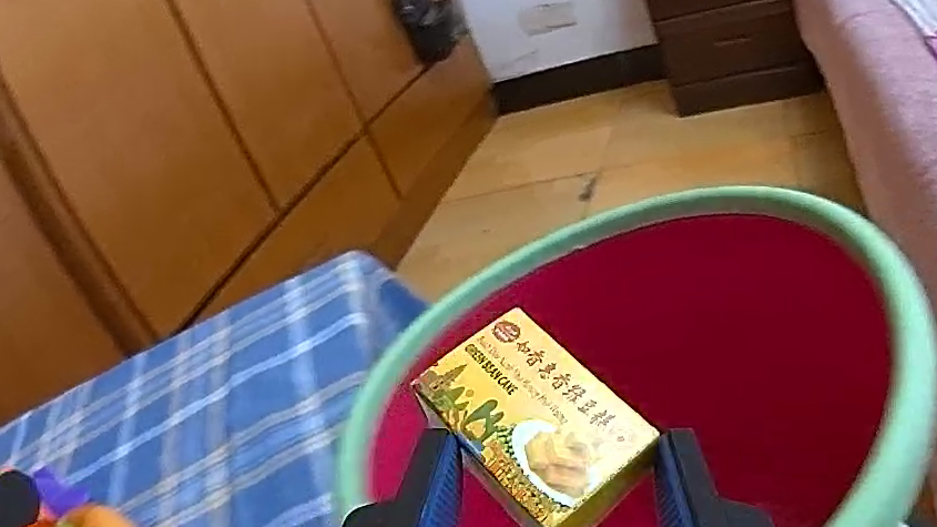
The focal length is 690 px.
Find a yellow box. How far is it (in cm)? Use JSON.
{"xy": [551, 442], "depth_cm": 11.6}
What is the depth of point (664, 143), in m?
1.806
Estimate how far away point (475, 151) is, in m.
2.165
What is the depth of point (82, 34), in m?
0.846
